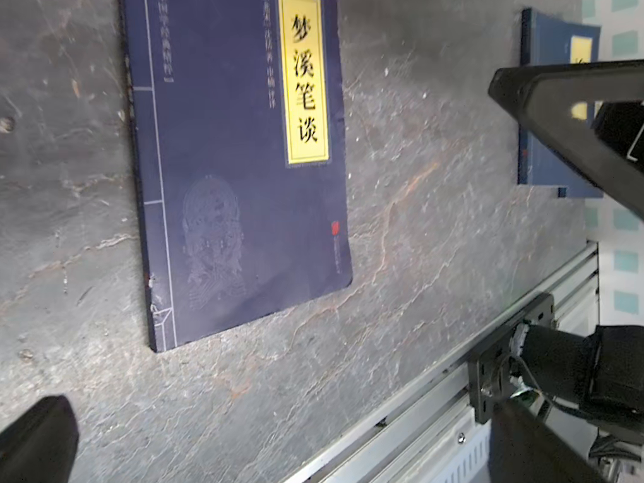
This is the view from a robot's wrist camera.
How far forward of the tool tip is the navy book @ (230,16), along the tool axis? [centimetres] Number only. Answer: 17.4
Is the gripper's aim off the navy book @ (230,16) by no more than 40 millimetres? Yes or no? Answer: no
